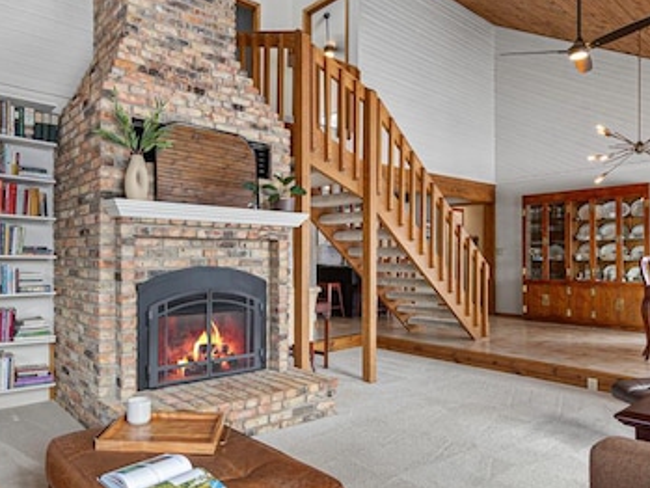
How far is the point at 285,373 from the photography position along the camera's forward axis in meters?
3.97

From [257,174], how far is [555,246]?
19.8 ft

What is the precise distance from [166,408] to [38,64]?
263cm

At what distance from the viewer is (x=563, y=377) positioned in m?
5.03

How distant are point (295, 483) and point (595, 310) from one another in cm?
744

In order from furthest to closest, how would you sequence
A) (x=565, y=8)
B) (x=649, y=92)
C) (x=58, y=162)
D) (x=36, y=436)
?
1. (x=649, y=92)
2. (x=565, y=8)
3. (x=58, y=162)
4. (x=36, y=436)

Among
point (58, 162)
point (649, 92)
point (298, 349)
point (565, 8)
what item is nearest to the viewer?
point (58, 162)

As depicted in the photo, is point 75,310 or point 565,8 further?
point 565,8

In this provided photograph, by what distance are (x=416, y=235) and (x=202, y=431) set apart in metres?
3.97

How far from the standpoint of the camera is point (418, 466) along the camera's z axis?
2.97 meters

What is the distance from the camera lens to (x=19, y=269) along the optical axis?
380 centimetres

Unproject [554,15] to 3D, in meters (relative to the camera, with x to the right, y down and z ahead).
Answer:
(2.88, -2.96, 7.20)

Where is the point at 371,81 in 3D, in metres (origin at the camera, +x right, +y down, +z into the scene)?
(0.57, -2.20, 7.13)

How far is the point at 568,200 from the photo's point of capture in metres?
8.38

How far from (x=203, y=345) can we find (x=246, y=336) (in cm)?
39

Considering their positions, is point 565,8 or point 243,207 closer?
point 243,207

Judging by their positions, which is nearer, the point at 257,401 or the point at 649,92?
the point at 257,401

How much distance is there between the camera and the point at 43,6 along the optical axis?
3362mm

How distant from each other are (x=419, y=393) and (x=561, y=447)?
4.19 ft

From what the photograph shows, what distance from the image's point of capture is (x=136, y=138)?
329 centimetres

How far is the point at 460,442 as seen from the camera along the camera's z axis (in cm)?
340

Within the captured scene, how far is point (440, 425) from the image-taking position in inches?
146

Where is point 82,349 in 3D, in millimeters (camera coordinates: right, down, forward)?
(-1709, 741, 3429)
